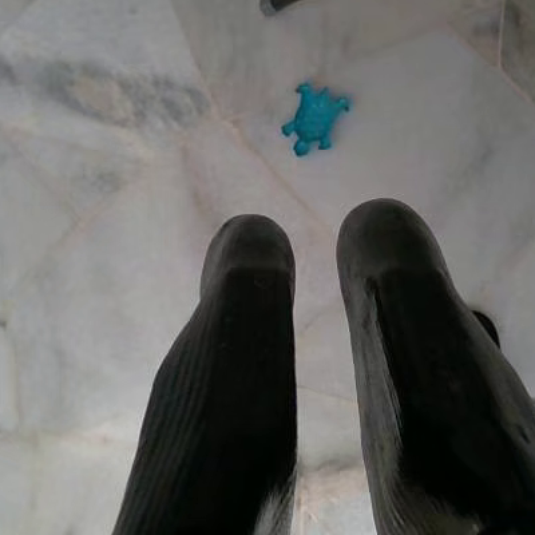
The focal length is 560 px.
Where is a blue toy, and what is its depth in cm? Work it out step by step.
Location: (316, 117)
Edges: (303, 155), (326, 89)
Span in pixels = sqrt((326 - 303)**2 + (155 - 89)**2) = 70 px
Actual span ~ 8.9 cm
Distance from the camera = focal length * actual span / span in pixels = 560 * 8.9 / 70 = 71.2 cm
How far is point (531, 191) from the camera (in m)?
0.667
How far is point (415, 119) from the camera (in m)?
0.700
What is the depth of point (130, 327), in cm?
77.0
